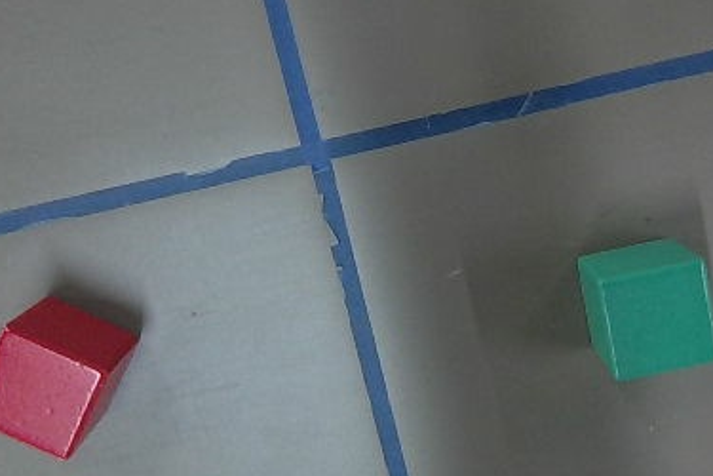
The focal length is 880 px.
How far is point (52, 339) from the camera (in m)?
0.395
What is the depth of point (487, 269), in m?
0.438
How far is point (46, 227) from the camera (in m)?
0.423
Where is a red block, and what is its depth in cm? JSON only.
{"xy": [56, 368], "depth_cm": 38.7}
